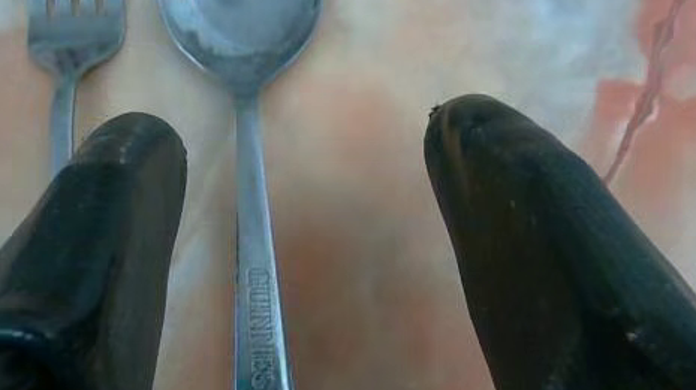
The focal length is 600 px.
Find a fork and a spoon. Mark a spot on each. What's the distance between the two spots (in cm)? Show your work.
Fork: at (66, 17), depth: about 15.1 cm
Spoon: at (244, 93), depth: about 14.4 cm
Gap in the image plane: about 5.0 cm
Depth gap = 15.1 - 14.4 = 0.7 cm
Distance = sqrt(gap in the image plane^2 + depth gap^2) = sqrt(5.0^2 + 0.7^2) = 5.0 cm
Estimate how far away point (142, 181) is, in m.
0.075
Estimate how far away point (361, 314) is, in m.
0.117
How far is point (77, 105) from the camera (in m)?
0.142
